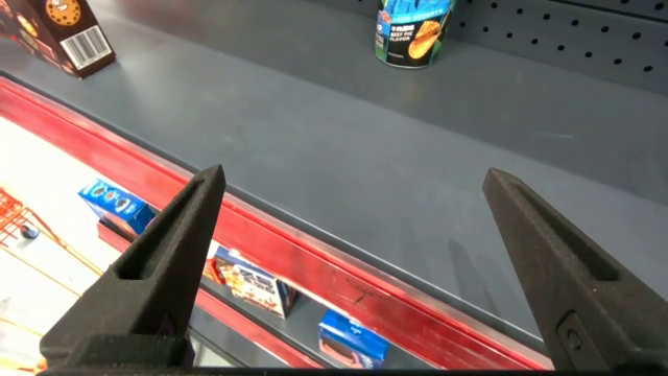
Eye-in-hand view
Question: Depth estimate for pixel [212, 53], please. No need to be exact. Reply in plain English.
Answer: That's 346 mm.

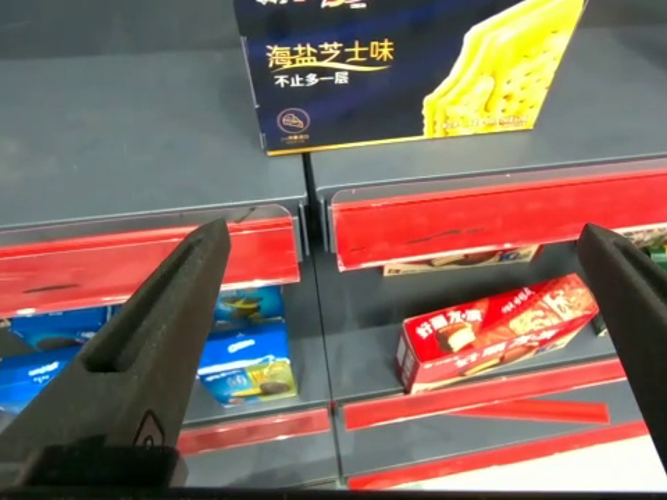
Question: Depth estimate for pixel [291, 243], please. No need to be exact. Reply in plain English.
Answer: That's 235 mm.

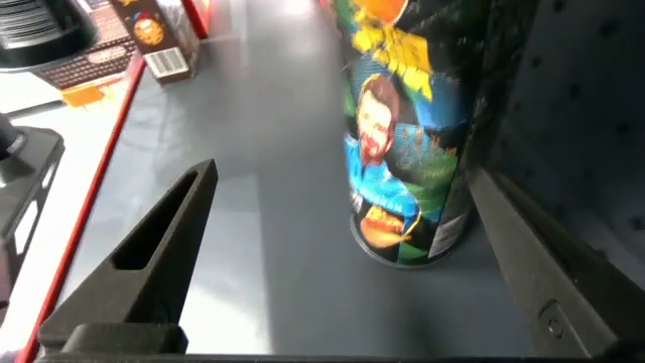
Question: Depth estimate for pixel [358, 147], please. No need to be exact. Reply in plain English.
Answer: That's 146 mm.

